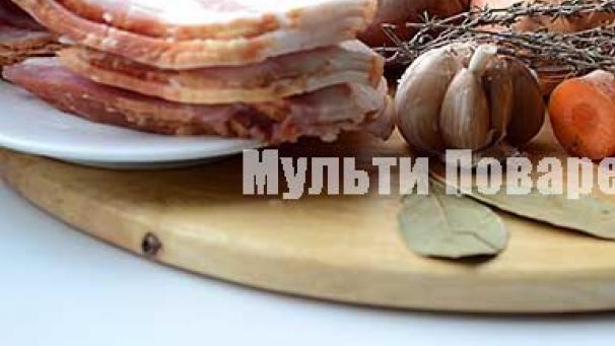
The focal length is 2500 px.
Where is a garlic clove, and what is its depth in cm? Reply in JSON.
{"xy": [425, 97], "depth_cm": 89.2}
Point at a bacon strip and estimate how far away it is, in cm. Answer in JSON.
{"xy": [233, 78], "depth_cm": 85.8}
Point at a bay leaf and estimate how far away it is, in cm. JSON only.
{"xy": [568, 213], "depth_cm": 85.3}
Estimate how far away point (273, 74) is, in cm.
86.2
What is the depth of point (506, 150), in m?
0.90
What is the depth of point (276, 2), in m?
0.86
